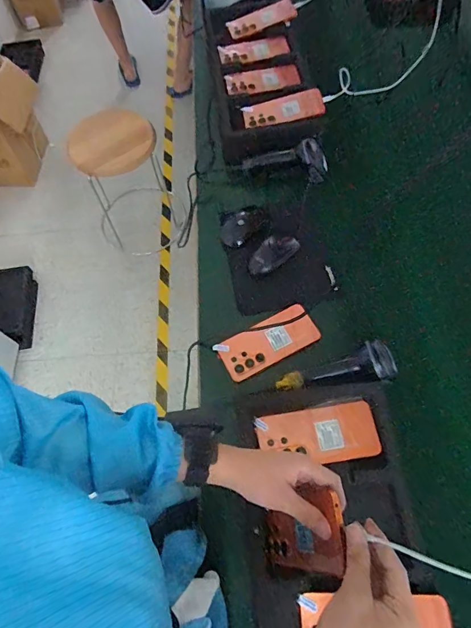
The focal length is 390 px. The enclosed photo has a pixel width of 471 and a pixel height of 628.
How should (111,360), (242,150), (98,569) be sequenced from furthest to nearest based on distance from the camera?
(111,360) → (242,150) → (98,569)

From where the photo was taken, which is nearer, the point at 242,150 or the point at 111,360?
the point at 242,150

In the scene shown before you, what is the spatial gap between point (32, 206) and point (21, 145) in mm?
254

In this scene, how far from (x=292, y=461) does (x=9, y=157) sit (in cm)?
163.7

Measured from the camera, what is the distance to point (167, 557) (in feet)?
1.39

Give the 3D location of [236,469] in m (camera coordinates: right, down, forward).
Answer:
(0.002, 0.169, 0.429)

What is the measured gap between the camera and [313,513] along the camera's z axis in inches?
15.84

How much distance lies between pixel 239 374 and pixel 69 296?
108.3 cm

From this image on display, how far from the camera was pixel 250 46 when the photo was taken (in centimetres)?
96.7

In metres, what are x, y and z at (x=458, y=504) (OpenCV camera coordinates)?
(0.270, 0.230, 0.475)

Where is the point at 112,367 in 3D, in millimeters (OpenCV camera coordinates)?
(-430, 186, 1370)

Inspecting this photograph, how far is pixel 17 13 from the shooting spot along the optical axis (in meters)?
2.07

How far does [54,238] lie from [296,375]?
1.36m

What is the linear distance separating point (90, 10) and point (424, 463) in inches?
98.40

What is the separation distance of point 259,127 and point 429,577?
0.82 metres

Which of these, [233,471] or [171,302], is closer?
[233,471]

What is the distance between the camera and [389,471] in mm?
528

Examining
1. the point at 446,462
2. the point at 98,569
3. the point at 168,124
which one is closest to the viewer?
the point at 98,569

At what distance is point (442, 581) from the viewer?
463mm

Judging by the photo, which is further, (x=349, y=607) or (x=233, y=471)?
(x=233, y=471)

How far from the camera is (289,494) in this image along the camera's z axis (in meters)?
0.41

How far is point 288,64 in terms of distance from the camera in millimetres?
939

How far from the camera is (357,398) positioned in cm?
58.7
